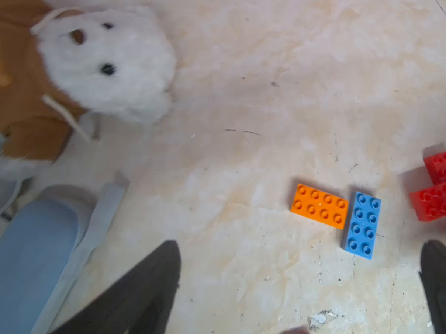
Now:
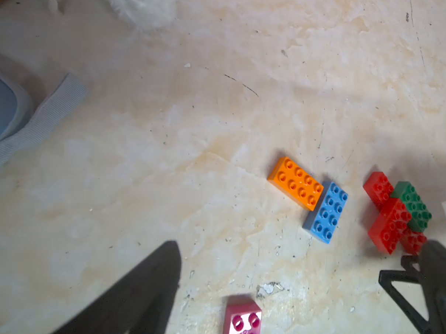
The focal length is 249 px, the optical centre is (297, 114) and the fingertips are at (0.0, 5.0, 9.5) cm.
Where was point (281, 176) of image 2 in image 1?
[297, 205]
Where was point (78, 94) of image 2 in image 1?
[117, 194]
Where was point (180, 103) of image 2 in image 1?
[195, 170]
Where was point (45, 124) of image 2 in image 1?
[102, 225]
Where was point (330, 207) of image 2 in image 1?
[362, 219]
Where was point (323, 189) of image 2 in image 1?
[348, 203]
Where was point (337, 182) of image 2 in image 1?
[367, 189]
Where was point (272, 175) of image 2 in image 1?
[291, 206]
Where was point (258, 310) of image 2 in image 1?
out of view
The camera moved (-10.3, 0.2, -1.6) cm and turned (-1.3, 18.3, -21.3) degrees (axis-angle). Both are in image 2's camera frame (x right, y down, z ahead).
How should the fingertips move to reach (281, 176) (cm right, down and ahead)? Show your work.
In image 1: (297, 205)
Lens distortion: small
With the camera's turn undone = (297, 205) rotated by (1.3, -18.3, 21.3) degrees = (182, 183)
Parallax in x = 182 - 281 = -99 px
Pixels from centre = 182 - 297 = -115 px
Depth = (focal length × move right - pixels from centre × move ahead) / parallax = (249 × (-10.3) - (-115) × (-1.6)) / (-99) = (-2564.7 - 184) / (-99) = -2748.7 / (-99) = 27.8 cm
Right of the camera ≈ -1.8 cm
Down from the camera ≈ 6.4 cm
Offset = (right, down, depth) - fingertips = (-1.8, 6.4, 27.8) - (0.0, 5.0, 9.5) = (-1.8, 1.4, 18.3) cm
Would the fingertips close on that exact spot? no
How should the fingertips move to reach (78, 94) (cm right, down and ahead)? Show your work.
In image 1: (117, 194)
Lens distortion: small
With the camera's turn undone = (117, 194) rotated by (1.3, -18.3, 21.3) degrees = (-72, 101)
Parallax in x = -72 - 78 = -150 px
Pixels from centre = -72 - 297 = -369 px
Depth = (focal length × move right - pixels from centre × move ahead) / parallax = (249 × (-10.3) - (-369) × (-1.6)) / (-150) = (-2564.7 - 590.4) / (-150) = -3155.1 / (-150) = 21.0 cm
Right of the camera ≈ -18.6 cm
Down from the camera ≈ -1.6 cm
Offset = (right, down, depth) - fingertips = (-18.6, -1.6, 21.0) - (0.0, 5.0, 9.5) = (-18.6, -6.6, 11.5) cm
Would the fingertips close on that exact spot? no
